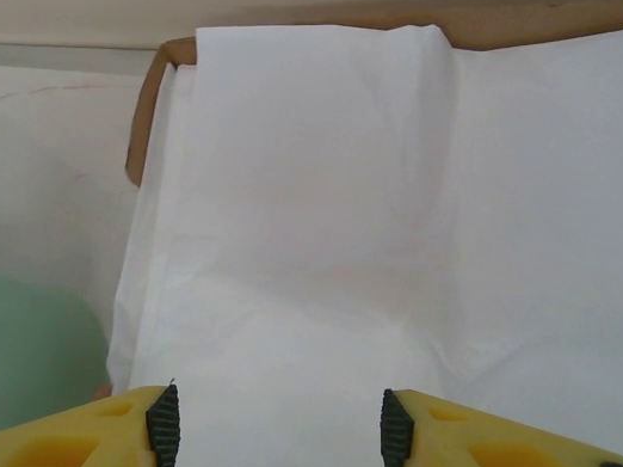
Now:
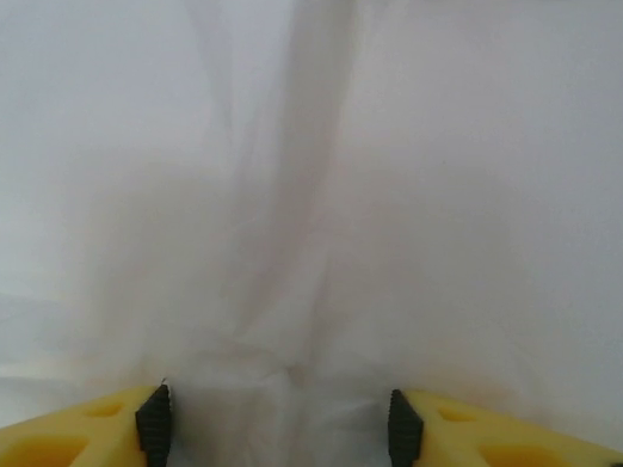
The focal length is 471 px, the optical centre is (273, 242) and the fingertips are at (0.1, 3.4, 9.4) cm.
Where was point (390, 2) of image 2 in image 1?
[476, 62]
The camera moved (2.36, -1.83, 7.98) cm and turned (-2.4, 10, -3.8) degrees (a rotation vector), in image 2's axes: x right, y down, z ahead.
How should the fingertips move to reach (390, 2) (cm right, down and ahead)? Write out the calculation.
In image 1: (476, 62)
Lens distortion: small
With the camera's turn undone = (476, 62) rotated by (2.4, -10, 3.8) degrees = (398, 61)
Parallax in y = 61 - 2 = 59 px
Pixels from centre = 61 - 242 = -181 px
Depth = (focal length * move down - pixels from centre * move ahead) / parallax = (471 * (-1.83) - (-181) * 7.98) / 59 = (-861.93 - (-1444.38)) / 59 = 582.45 / 59 = 9.9 cm
Right of the camera = (x - centre x) * depth / focal length = (390 - 273) * 9.9 / 471 = 2.5 cm
Down from the camera = (y - centre y) * depth / focal length = (2 - 242) * 9.9 / 471 = -5.0 cm
Offset = (right, down, depth) - fingertips = (2.5, -5.0, 9.9) - (0.1, 3.4, 9.4) = (2.4, -8.4, 0.5) cm
Would the fingertips close on that exact spot? no
